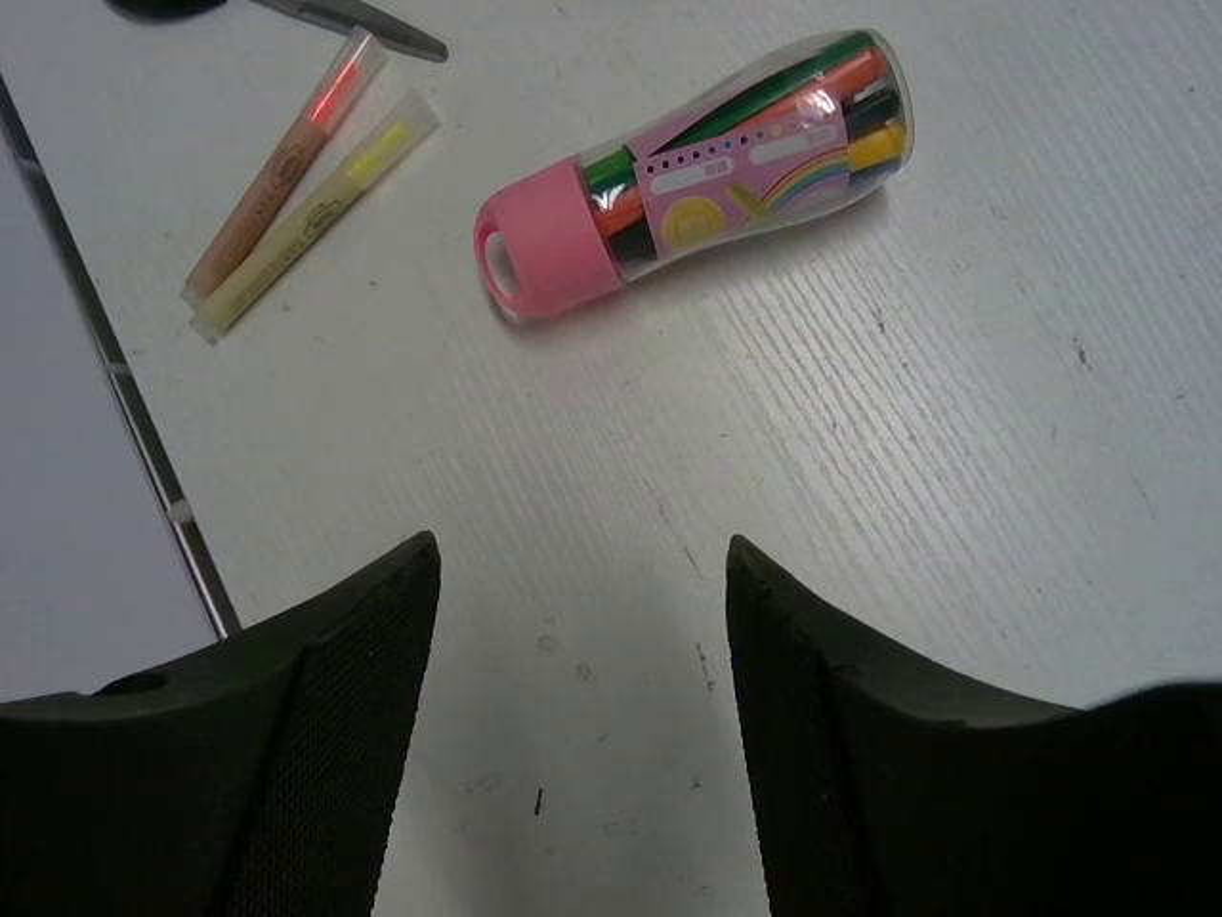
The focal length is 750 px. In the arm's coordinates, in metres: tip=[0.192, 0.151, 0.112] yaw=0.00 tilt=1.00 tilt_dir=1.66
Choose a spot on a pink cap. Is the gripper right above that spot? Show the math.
Pink cap: pixel (562, 268)
Spot straight below the gripper: (638, 551)
Offset right in the image ≈ -0.019 m
Offset up in the image ≈ 0.084 m
Image right, in the arm's axes = (cos(yaw), sin(yaw)) = (cos(0.00), sin(0.00)) = (1.000, 0.000)
Image up, in the arm's axes = (-sin(yaw), cos(yaw)) = (0.000, 1.000)
Move = offset right × image right + offset up × image up = -0.019 × (1.000, 0.000) + 0.084 × (0.000, 1.000) = (-0.019, 0.084) m
New position = tip + move = (0.192, 0.151) + (-0.019, 0.084) = (0.173, 0.235) m
Length of the move = √((-0.019)² + 0.084²) = 0.086 m
Lined up (within 0.02 m)? 0.086 ≥ 0.02, so no
